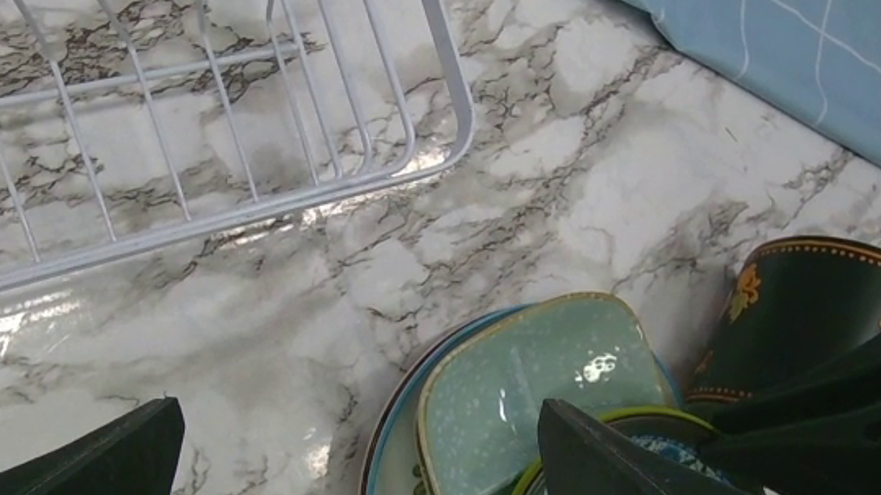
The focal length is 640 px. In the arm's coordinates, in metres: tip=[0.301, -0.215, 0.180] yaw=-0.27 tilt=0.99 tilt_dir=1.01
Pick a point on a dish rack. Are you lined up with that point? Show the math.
Dish rack: pixel (98, 98)
Spot straight below the gripper: (232, 391)
Offset right in the picture ≈ -0.060 m
Offset up in the picture ≈ 0.129 m
Picture right, in the arm's axes = (cos(yaw), sin(yaw)) = (cos(-0.27), sin(-0.27)) = (0.964, -0.267)
Picture up, in the arm's axes = (-sin(yaw), cos(yaw)) = (0.267, 0.964)
Move = offset right * picture right + offset up * picture up = -0.060 * (0.964, -0.267) + 0.129 * (0.267, 0.964) = (-0.023, 0.140) m
Goal = tip + move = (0.301, -0.215) + (-0.023, 0.140) = (0.278, -0.075) m
Distance to move = sqrt((-0.023)^2 + 0.140^2) = 0.142 m
Lined up (within 0.02 m)? 0.142 >= 0.02, so no
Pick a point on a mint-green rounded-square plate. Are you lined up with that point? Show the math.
Mint-green rounded-square plate: pixel (574, 347)
Spot straight below the gripper: (232, 391)
Offset right in the picture ≈ 0.154 m
Offset up in the picture ≈ 0.021 m
Picture right, in the arm's axes = (cos(yaw), sin(yaw)) = (cos(-0.27), sin(-0.27)) = (0.964, -0.267)
Picture up, in the arm's axes = (-sin(yaw), cos(yaw)) = (0.267, 0.964)
Move = offset right * picture right + offset up * picture up = 0.154 * (0.964, -0.267) + 0.021 * (0.267, 0.964) = (0.154, -0.021) m
Goal = tip + move = (0.301, -0.215) + (0.154, -0.021) = (0.455, -0.236) m
Distance to move = sqrt(0.154^2 + (-0.021)^2) = 0.155 m
Lined up (within 0.02 m)? 0.155 >= 0.02, so no
